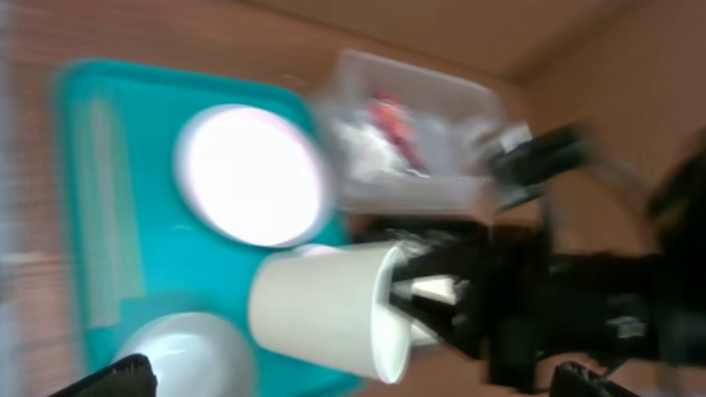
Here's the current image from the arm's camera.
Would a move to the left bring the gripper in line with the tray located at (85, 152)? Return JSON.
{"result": true}
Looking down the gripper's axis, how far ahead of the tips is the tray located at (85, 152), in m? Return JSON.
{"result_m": 0.336}
